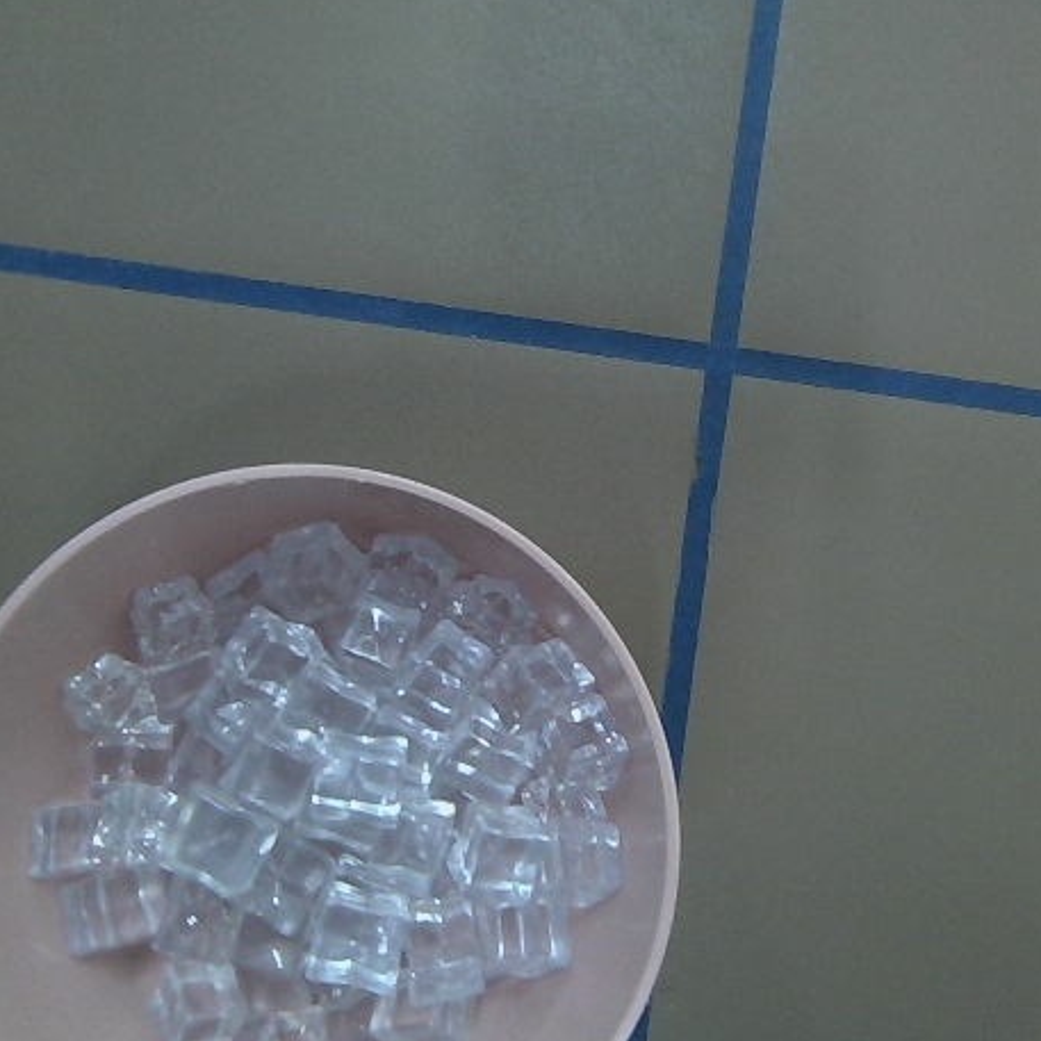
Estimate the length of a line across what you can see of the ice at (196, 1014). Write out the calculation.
True size ≈ 2.7 cm
Opposite edges: (153, 1014), (244, 1014)
Size in pixels = 244 − 153 = 91 px
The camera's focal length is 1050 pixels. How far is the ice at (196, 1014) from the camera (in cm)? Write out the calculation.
Distance from the camera = focal length × true size ÷ size in pixels = 1050 × 2.7 ÷ 91 = 31.2 cm
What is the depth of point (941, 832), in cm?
38.2
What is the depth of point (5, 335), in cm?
37.7
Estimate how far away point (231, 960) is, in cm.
32.6
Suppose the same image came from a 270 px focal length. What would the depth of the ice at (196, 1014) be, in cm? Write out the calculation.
Distance from the camera = focal length × true size ÷ size in pixels = 270 × 2.7 ÷ 91 = 8.0 cm
